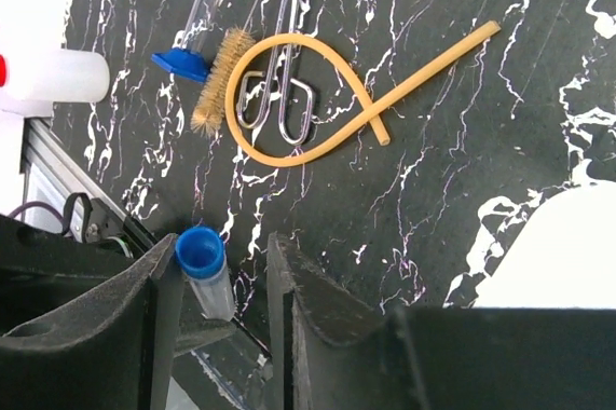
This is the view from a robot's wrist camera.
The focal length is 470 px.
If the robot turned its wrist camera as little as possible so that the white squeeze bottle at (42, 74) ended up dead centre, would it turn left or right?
left
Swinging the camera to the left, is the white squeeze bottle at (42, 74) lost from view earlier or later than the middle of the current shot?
later
